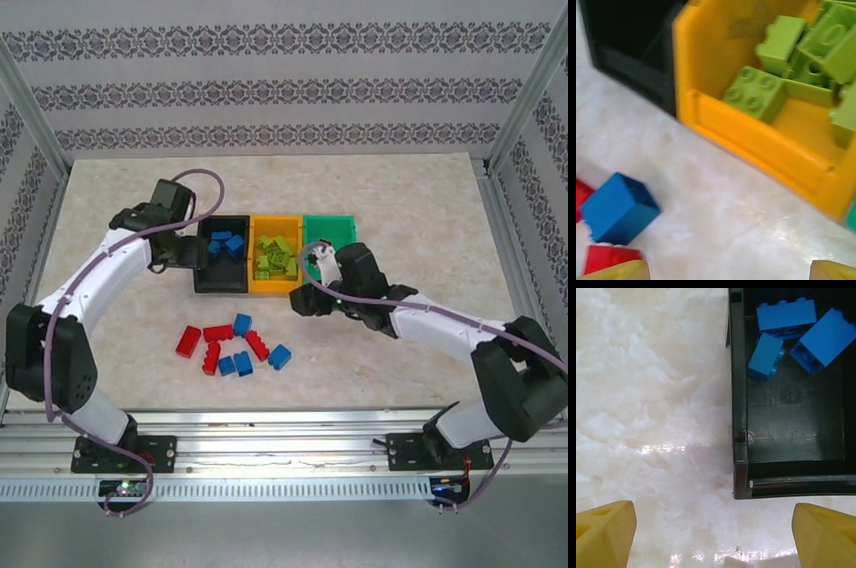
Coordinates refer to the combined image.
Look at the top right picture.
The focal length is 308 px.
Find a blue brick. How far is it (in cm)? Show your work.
Location: (619, 207)
Edge pixels: (590, 237), (645, 185)
Size in pixels = √((645 - 590)² + (237 - 185)²) = 76 px
Actual size ≈ 5.2 cm
Depth = focal length · actual size / size in pixels = 308 · 5.2 / 76 = 21.1 cm
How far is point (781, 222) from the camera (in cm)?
19.0
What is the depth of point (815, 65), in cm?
18.8
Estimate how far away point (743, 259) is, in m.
0.191
